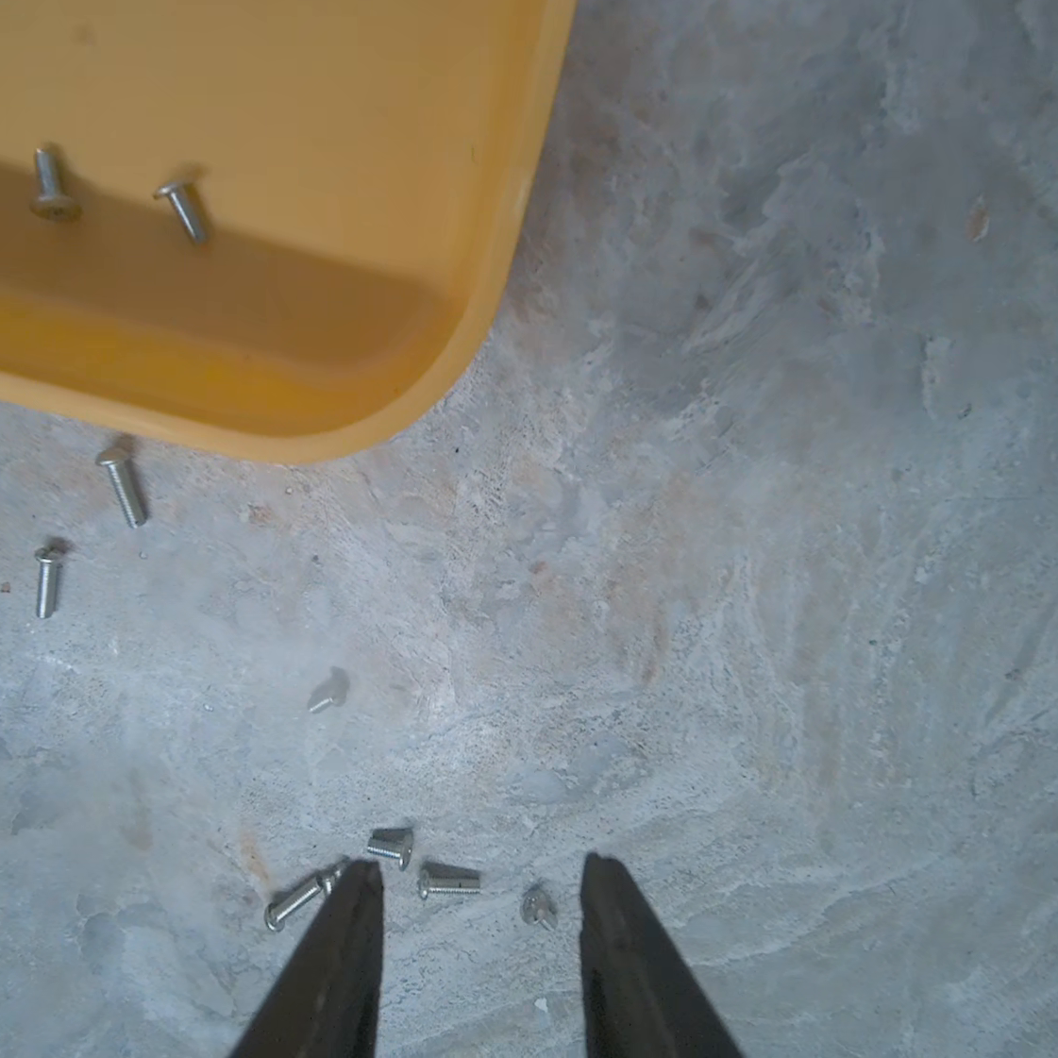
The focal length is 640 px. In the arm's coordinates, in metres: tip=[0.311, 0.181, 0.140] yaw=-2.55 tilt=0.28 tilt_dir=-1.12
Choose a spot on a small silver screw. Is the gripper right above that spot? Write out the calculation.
Small silver screw: pixel (52, 206)
Going straight down, the gripper lands at: (471, 608)
Offset right in the image ≈ -0.119 m
Offset up in the image ≈ 0.116 m
Image right, in the arm's axes = (cos(yaw), sin(yaw)) = (cos(-2.55), sin(-2.55)) = (-0.830, -0.558)
Image up, in the arm's axes = (-sin(yaw), cos(yaw)) = (0.558, -0.830)
Move = offset right × image right + offset up × image up = -0.119 × (-0.830, -0.558) + 0.116 × (0.558, -0.830) = (0.163, -0.030) m
Target = tip + move = (0.311, 0.181) + (0.163, -0.030) = (0.474, 0.151) m
Distance to move = √(0.163² + (-0.030)²) = 0.166 m
Lined up (within 0.02 m)? 0.166 ≥ 0.02, so no
